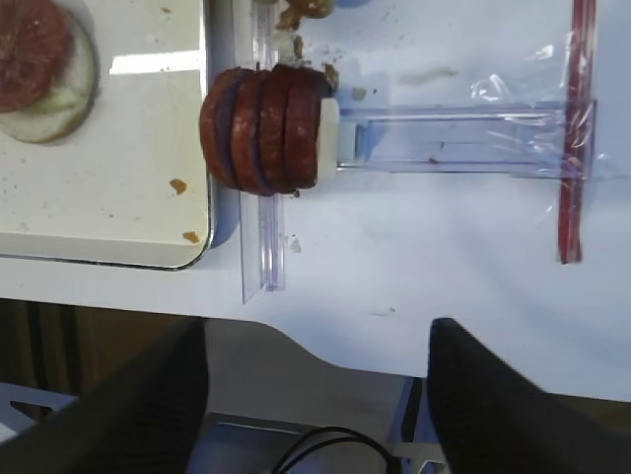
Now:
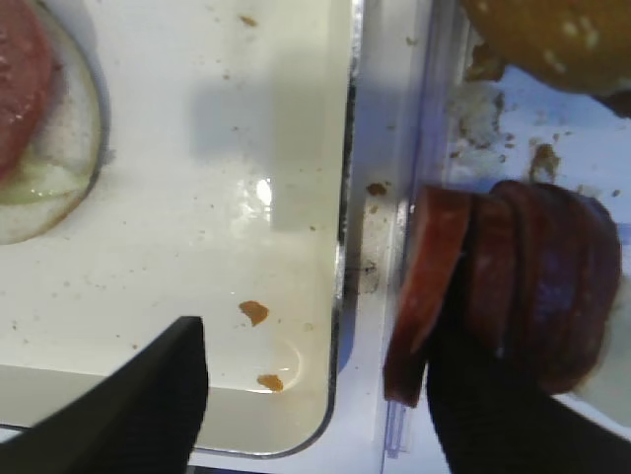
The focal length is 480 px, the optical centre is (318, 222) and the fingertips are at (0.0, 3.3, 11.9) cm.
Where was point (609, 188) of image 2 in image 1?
[371, 88]
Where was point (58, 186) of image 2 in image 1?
[67, 100]
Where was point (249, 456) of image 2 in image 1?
[166, 269]
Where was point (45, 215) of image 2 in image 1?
[61, 120]
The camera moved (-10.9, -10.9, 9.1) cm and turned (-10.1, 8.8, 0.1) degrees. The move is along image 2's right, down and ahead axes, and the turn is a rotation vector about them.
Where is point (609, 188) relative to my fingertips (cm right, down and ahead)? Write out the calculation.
In image 1: (371, 88)
Lens distortion: small
Corrected for the turn = (371, 88) rotated by (10.1, -8.8, -0.1) degrees = (298, -8)
Disparity in x = 298 - 609 = -311 px
Pixels from centre = 298 - 318 = -20 px
Depth = (focal length * move right - pixels from centre * move ahead) / disparity = (480 * (-10.9) - (-20) * 9.1) / (-311) = (-5232 - (-182)) / (-311) = -5050 / (-311) = 16.2 cm
Right of the camera = (x - centre x) * depth / focal length = (609 - 318) * 16.2 / 480 = 9.8 cm
Down from the camera = (y - centre y) * depth / focal length = (188 - 222) * 16.2 / 480 = -1.1 cm
Offset = (right, down, depth) - fingertips = (9.8, -1.1, 16.2) - (0.0, 3.3, 11.9) = (9.8, -4.4, 4.3) cm
Would the fingertips close on that exact spot? no
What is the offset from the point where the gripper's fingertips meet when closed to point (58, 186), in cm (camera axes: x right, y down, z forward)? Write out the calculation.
In image 1: (67, 100)
Lens distortion: small
Corrected for the turn = (67, 100) rotated by (10.1, -8.8, -0.1) degrees = (-59, -14)
Disparity in y = -14 - 186 = -200 px
Pixels from centre = -14 - 222 = -236 px
Depth = (focal length * move down - pixels from centre * move ahead) / disparity = (480 * (-10.9) - (-236) * 9.1) / (-200) = (-5232 - (-2147.6)) / (-200) = -3084.4 / (-200) = 15.4 cm
Right of the camera: about -8.2 cm
Down from the camera: about -1.1 cm
Offset = (right, down, depth) - fingertips = (-8.2, -1.1, 15.4) - (0.0, 3.3, 11.9) = (-8.2, -4.4, 3.5) cm
Would the fingertips close on that exact spot? no
